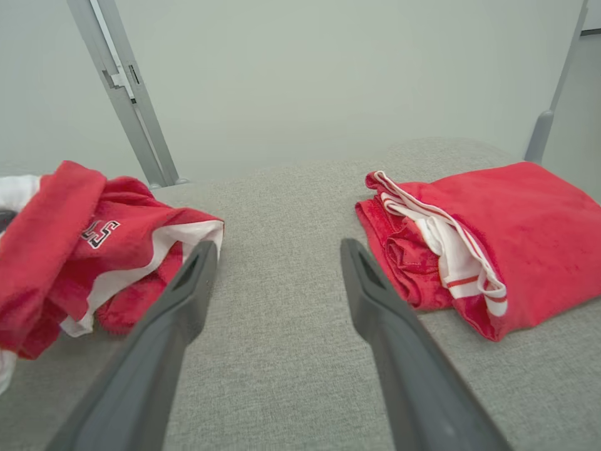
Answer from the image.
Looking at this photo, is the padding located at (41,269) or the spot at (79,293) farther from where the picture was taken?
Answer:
The more distant is the spot at (79,293).
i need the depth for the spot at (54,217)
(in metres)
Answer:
0.165 metres from the camera.
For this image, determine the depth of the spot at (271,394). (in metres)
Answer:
Estimated at 0.194 metres.
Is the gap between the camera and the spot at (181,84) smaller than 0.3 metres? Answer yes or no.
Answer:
no
